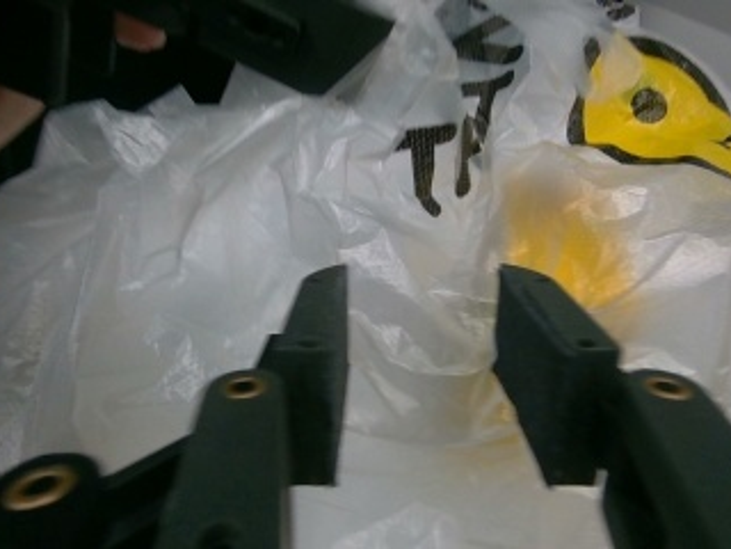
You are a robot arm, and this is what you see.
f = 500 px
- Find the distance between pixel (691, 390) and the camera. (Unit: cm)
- 7.1 cm
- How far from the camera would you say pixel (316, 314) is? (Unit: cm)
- 7.8 cm
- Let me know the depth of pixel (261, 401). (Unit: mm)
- 60 mm
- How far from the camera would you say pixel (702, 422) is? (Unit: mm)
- 64 mm
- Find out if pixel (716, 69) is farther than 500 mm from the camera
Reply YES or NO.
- YES
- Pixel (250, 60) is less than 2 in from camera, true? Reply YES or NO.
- NO
